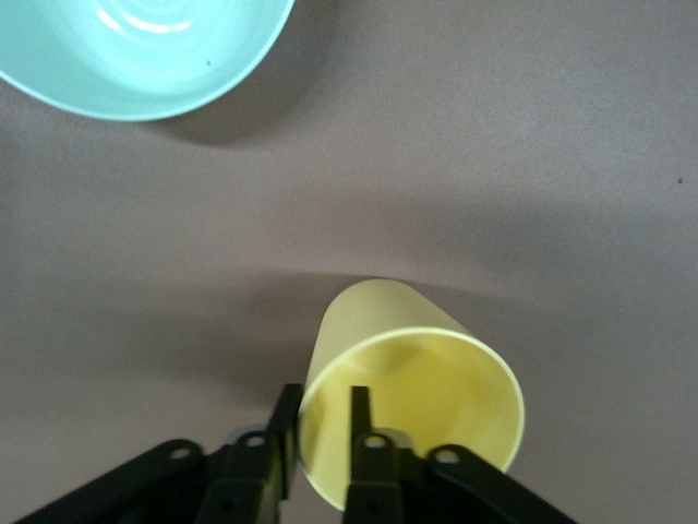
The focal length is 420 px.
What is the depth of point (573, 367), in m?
0.234
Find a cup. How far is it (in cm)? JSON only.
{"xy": [442, 388], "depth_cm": 18.2}
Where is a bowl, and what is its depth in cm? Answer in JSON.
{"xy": [132, 60], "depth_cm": 17.2}
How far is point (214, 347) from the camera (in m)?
0.211
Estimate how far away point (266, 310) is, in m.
0.209
